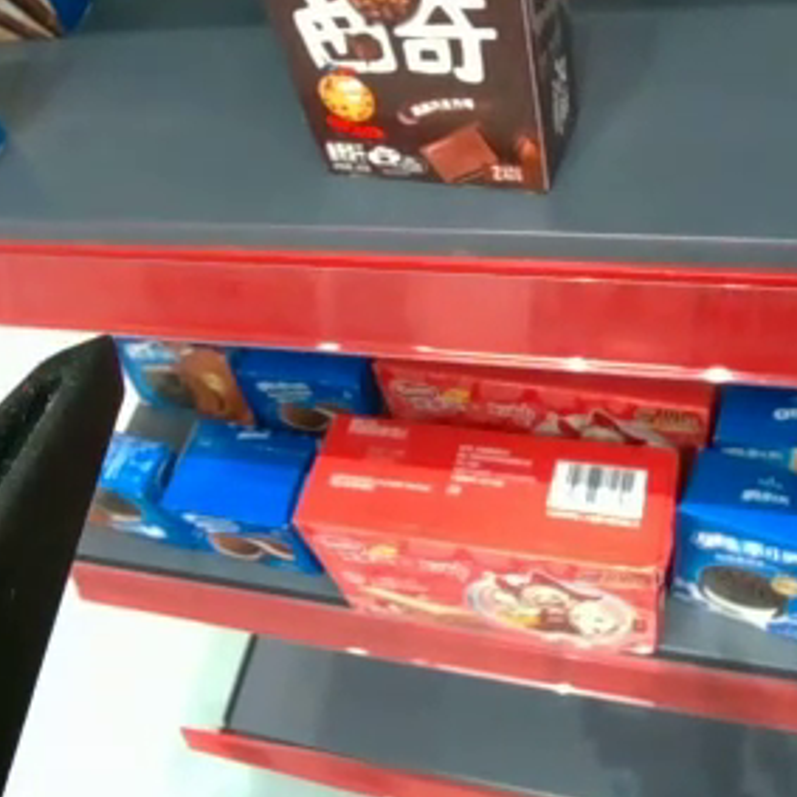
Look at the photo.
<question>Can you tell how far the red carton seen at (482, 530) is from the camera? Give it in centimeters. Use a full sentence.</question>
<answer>The camera sees the red carton seen at (482, 530) at a depth of 57.6 cm.</answer>
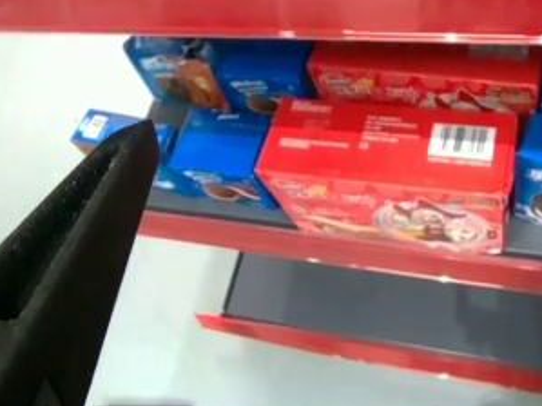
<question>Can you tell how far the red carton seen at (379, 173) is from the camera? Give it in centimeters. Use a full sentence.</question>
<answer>The camera sees the red carton seen at (379, 173) at a depth of 54.5 cm.</answer>
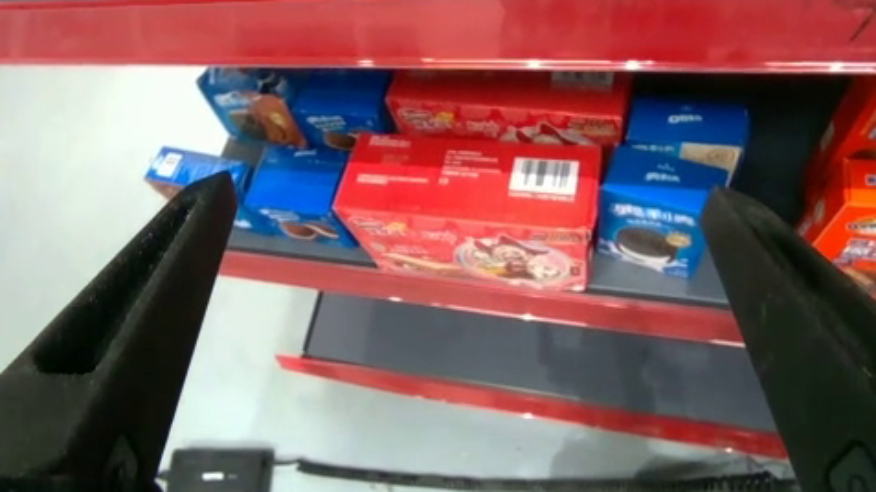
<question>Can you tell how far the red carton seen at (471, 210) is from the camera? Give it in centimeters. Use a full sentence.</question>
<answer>The camera sees the red carton seen at (471, 210) at a depth of 53.5 cm.</answer>
